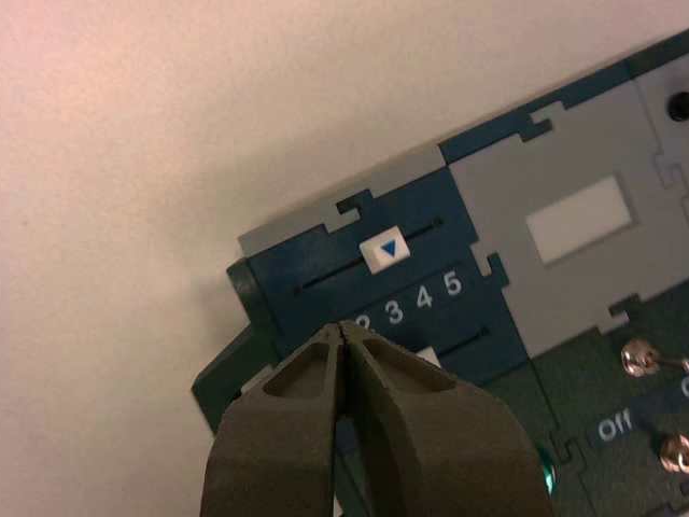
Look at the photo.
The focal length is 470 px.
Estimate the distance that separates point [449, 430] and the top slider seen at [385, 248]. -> My estimate is 132mm.
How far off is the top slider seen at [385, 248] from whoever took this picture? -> 204mm or so.
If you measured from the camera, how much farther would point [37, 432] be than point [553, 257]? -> Point [37, 432] sits 45mm further back.
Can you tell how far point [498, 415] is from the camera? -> Depth: 80mm.
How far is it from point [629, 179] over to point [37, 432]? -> 357mm
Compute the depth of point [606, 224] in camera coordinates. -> Looks like 229mm.
